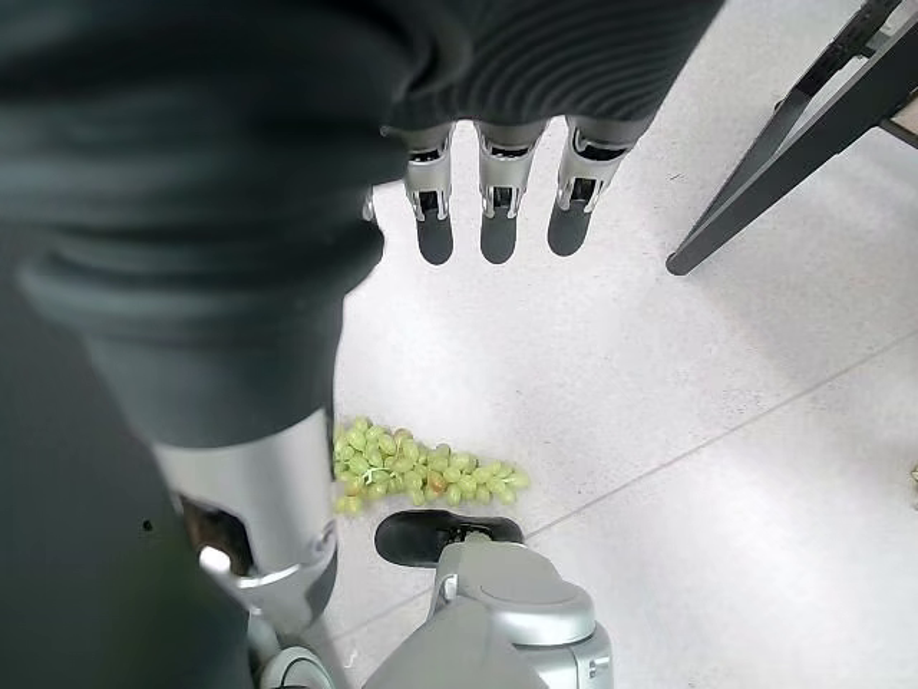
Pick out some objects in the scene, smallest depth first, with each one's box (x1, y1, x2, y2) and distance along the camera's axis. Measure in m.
black metal stand: [667, 0, 918, 276], 0.389 m
green grape bunch: [333, 416, 529, 515], 0.586 m

